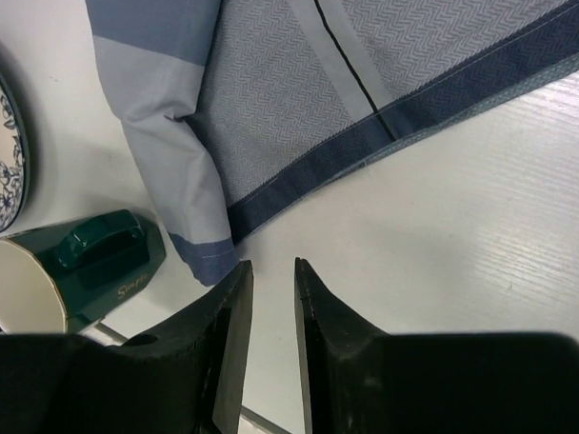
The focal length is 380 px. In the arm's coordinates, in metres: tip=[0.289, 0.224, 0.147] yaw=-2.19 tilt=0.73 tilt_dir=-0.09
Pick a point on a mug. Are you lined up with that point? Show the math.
Mug: pixel (52, 278)
Where the gripper would land, going straight down: (351, 205)
Offset right in the image: about -0.156 m
Offset up in the image: about -0.034 m
Image right, in the arm's axes = (cos(yaw), sin(yaw)) = (cos(-2.19), sin(-2.19)) = (-0.580, -0.814)
Image up, in the arm's axes = (-sin(yaw), cos(yaw)) = (0.814, -0.580)
Move = offset right * image right + offset up * image up = -0.156 * (-0.580, -0.814) + (-0.034) * (0.814, -0.580) = (0.063, 0.147) m
Goal = tip + move = (0.289, 0.224) + (0.063, 0.147) = (0.352, 0.371) m
Distance to move = sqrt(0.063^2 + 0.147^2) = 0.160 m
Lined up (within 0.02 m)? 0.160 >= 0.02, so no
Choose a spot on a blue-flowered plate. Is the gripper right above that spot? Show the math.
Blue-flowered plate: pixel (4, 172)
Where the gripper would land, going straight down: (351, 205)
Offset right in the image: about -0.360 m
Offset up in the image: about 0.010 m
Image right, in the arm's axes = (cos(yaw), sin(yaw)) = (cos(-2.19), sin(-2.19)) = (-0.580, -0.814)
Image up, in the arm's axes = (-sin(yaw), cos(yaw)) = (0.814, -0.580)
Move = offset right * image right + offset up * image up = -0.360 * (-0.580, -0.814) + 0.010 * (0.814, -0.580) = (0.217, 0.287) m
Goal = tip + move = (0.289, 0.224) + (0.217, 0.287) = (0.506, 0.511) m
Distance to move = sqrt(0.217^2 + 0.287^2) = 0.360 m
Lined up (within 0.02 m)? 0.360 >= 0.02, so no
